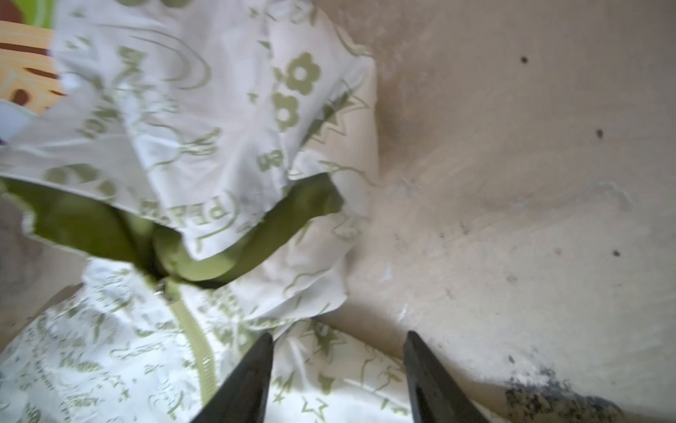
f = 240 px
* **point (358, 275) depth from viewpoint:** 151mm.
* **point (511, 87) z-depth:** 114mm.
* **viewer distance to point (432, 303):** 136mm.
* **nearer the camera, point (149, 348) or point (522, 208):** Point (522, 208).
* **estimated depth of point (195, 105):** 110mm.
* **point (519, 24) camera range:** 111mm.
